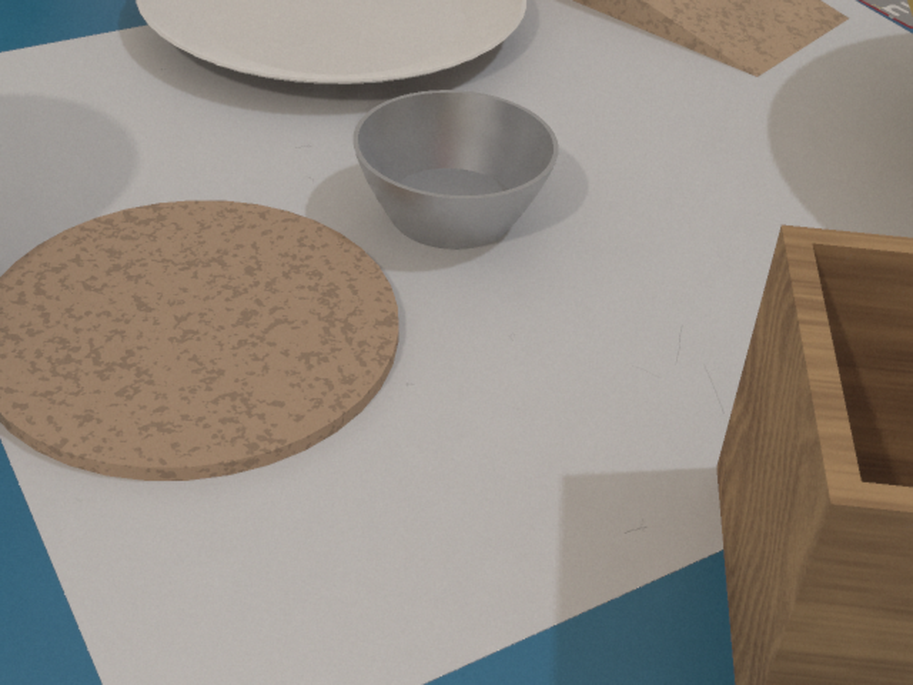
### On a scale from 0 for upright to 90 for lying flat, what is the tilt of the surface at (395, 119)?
20 degrees

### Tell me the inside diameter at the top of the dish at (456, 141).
5.2 cm

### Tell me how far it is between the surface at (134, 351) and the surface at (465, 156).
11.7 cm

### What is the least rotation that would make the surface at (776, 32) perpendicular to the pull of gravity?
12 degrees

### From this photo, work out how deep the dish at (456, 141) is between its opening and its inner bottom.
2.0 cm

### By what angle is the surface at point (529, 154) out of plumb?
23 degrees

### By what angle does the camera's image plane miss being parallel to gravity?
40 degrees

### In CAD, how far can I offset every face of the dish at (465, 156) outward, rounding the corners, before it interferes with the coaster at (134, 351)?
1.3 cm

